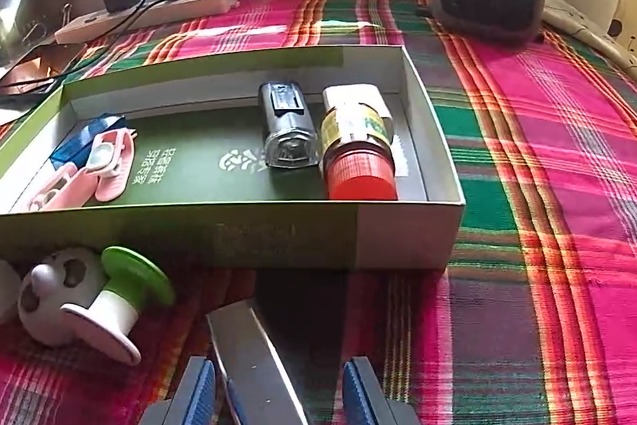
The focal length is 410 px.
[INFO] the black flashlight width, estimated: 2.3 cm.
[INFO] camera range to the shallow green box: 14.9 cm.
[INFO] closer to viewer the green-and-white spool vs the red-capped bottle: The green-and-white spool.
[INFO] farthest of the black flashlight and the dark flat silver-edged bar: The black flashlight.
